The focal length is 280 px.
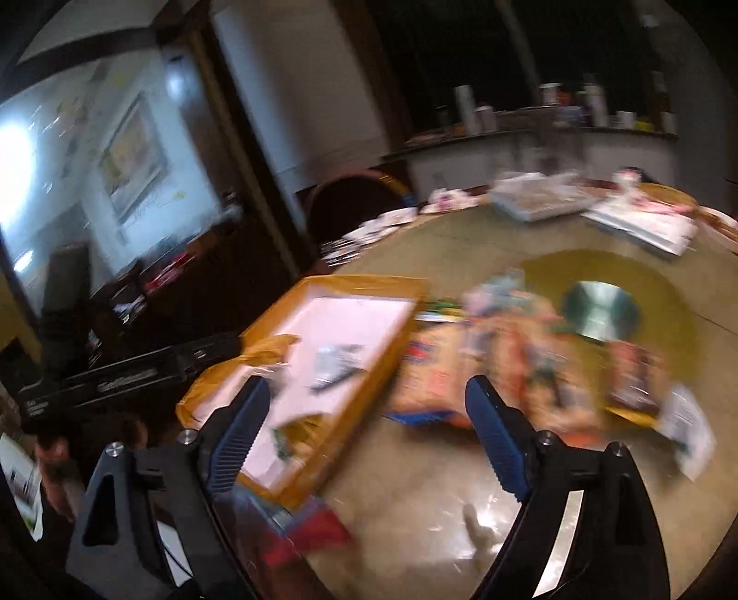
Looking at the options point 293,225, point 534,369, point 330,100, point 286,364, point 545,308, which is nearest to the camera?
point 534,369

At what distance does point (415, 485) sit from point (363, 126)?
1.659 m

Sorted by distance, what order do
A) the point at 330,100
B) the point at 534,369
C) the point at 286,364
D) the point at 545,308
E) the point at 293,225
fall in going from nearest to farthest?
the point at 534,369 < the point at 545,308 < the point at 286,364 < the point at 330,100 < the point at 293,225

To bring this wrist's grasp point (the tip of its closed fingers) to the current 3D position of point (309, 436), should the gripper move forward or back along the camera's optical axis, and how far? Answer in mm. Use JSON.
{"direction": "forward", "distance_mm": 113}

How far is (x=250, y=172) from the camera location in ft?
4.584

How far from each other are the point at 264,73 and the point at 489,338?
6.357 ft

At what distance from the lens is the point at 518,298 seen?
269 millimetres

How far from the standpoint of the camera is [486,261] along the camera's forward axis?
455mm

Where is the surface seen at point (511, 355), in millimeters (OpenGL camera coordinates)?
(119, -42, -209)

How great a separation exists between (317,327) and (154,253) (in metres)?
1.194

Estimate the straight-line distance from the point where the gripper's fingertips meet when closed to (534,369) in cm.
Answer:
15.4

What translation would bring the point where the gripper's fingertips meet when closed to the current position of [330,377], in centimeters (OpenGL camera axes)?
(-4.3, -4.9, -19.4)

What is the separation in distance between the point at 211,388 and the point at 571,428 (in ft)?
1.394

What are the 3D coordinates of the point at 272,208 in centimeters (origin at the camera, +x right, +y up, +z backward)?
(-55.6, 56.7, -156.1)

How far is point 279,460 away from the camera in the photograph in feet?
0.784

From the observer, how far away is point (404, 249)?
24.07 inches

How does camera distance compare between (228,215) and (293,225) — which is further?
(293,225)

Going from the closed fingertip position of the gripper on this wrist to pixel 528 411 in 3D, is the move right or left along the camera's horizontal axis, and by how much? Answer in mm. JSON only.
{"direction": "right", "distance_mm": 130}

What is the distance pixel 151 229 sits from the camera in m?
1.047

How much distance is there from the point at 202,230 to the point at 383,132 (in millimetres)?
1093

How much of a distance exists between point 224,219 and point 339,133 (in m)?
0.828

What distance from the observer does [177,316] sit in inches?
36.81

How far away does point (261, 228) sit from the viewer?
1.433 metres

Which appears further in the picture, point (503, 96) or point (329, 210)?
point (329, 210)

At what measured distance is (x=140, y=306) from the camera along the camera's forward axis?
0.827m

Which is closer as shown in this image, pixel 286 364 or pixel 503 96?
pixel 286 364

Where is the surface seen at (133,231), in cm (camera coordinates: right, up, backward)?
(-110.0, 34.3, -97.0)
